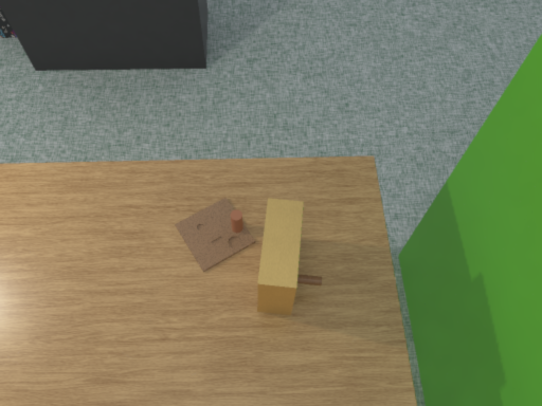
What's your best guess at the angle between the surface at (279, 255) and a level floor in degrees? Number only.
0
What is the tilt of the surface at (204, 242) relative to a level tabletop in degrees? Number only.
0
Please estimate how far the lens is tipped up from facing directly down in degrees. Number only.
29
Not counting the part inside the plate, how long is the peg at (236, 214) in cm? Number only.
6.9
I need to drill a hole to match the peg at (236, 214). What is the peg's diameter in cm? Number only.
2.8
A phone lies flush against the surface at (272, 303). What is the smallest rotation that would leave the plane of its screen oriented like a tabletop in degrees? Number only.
90
